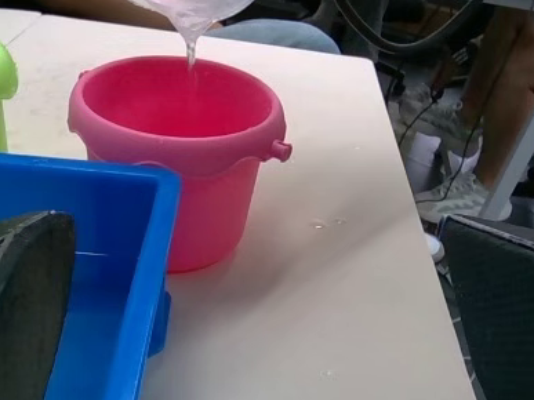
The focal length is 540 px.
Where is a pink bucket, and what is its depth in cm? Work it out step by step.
Location: (206, 124)
Endpoints: (134, 58), (246, 216)
Size in pixels = √((246 - 134)² + (216 - 58)²) = 194 px
Physical size ≈ 12.0 cm
Depth = focal length × physical size / size in pixels = 540 × 12.0 / 194 = 33.4 cm
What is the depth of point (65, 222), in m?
0.091
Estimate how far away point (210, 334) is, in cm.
28.5
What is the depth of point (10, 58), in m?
0.311
